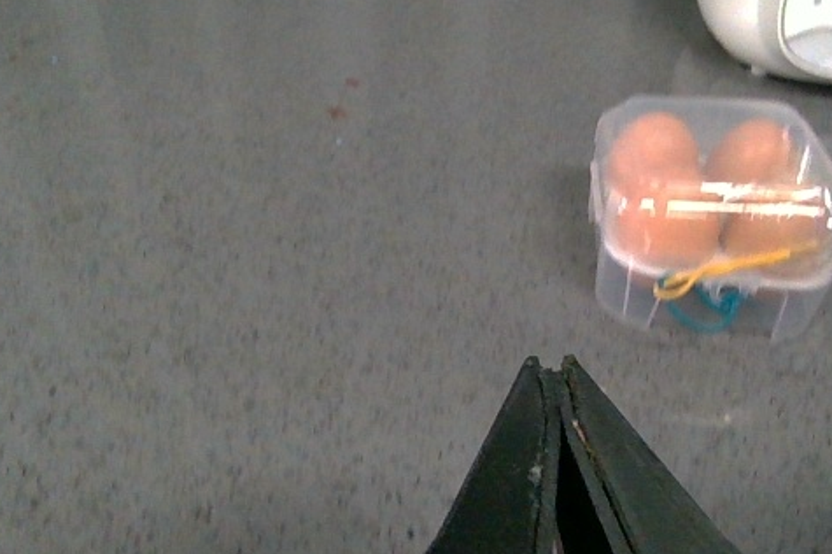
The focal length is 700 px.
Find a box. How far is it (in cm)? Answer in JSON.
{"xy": [720, 202], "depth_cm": 27.9}
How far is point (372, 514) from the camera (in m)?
0.22
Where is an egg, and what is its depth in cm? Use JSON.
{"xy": [755, 153], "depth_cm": 31.3}
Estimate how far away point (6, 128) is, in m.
0.41
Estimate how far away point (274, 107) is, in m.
0.45
